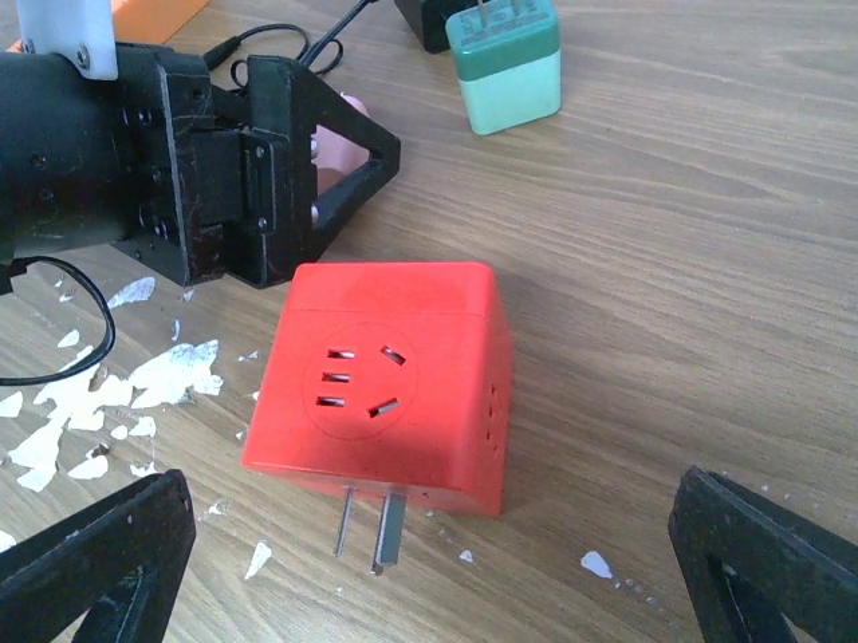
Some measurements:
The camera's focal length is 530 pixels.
[request] If rows were numbered upward starting from the bottom edge, which of the red cube socket adapter @ [389, 381] or the black adapter @ [431, 30] would be in a higher-numbered row?
[reply] The black adapter.
[request] Relative to the red cube socket adapter @ [389, 381], does the black adapter @ [431, 30] belong to the foreground or the background of the shot?
[reply] The background.
